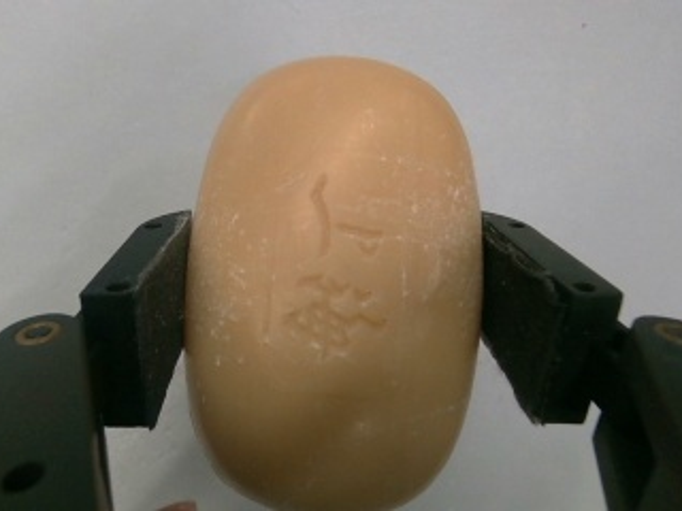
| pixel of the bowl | Bowl not visible |
| the point at <331, 322> camera depth | 7.5 centimetres |
